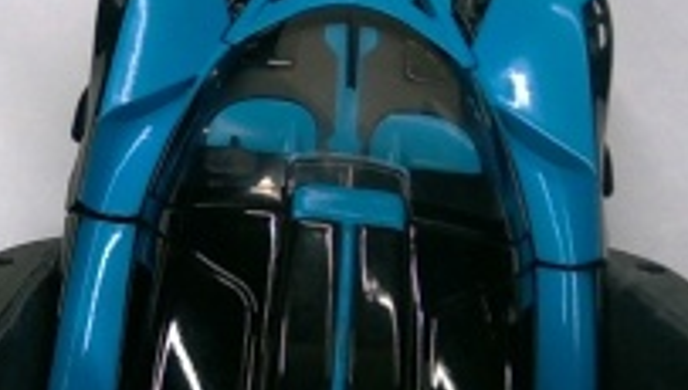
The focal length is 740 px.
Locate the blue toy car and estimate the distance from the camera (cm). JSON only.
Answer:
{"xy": [337, 245], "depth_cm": 7.6}

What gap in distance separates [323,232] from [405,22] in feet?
0.084

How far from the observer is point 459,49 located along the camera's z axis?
8.5 cm

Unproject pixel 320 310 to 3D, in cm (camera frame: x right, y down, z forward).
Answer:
(-0.3, 1.2, 7.5)

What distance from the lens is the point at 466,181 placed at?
3.25 inches

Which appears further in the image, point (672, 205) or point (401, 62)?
point (672, 205)

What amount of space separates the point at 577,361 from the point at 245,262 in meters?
0.036

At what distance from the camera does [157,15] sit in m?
0.081

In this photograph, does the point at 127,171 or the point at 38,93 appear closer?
the point at 127,171

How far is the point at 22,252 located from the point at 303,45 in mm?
40

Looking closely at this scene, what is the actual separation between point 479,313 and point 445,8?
34mm

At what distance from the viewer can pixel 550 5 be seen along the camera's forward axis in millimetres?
89

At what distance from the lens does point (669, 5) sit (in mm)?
133

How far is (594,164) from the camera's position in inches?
3.33

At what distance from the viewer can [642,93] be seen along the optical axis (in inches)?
5.03

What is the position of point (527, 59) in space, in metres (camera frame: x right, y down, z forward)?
(0.020, -0.015, 0.086)

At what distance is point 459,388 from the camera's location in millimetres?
77
